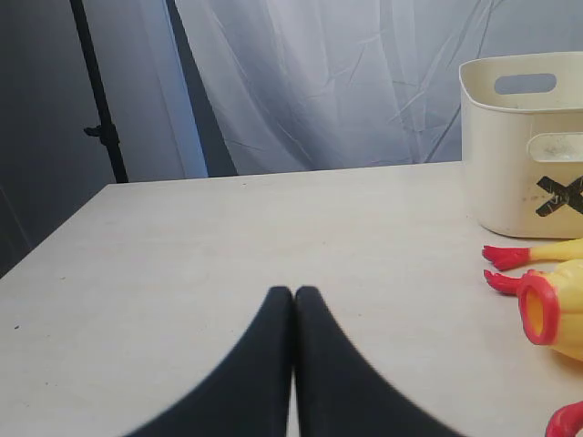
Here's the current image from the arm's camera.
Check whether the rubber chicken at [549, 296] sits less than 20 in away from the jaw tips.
yes

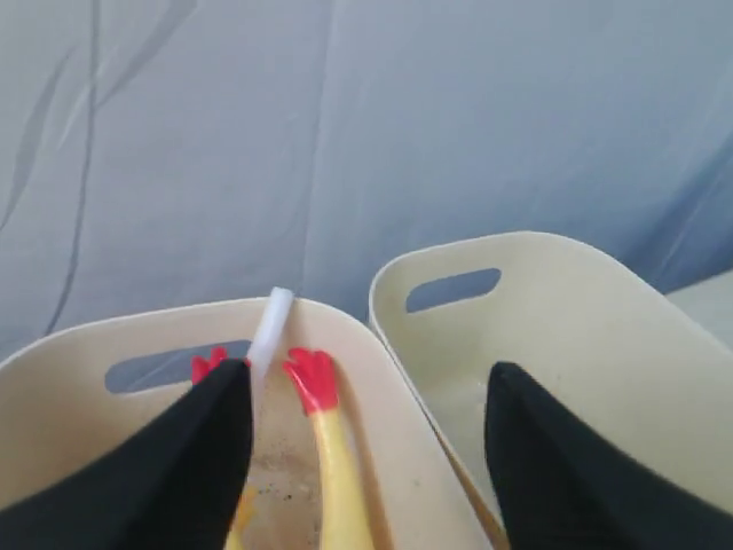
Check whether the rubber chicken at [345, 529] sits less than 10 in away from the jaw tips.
yes

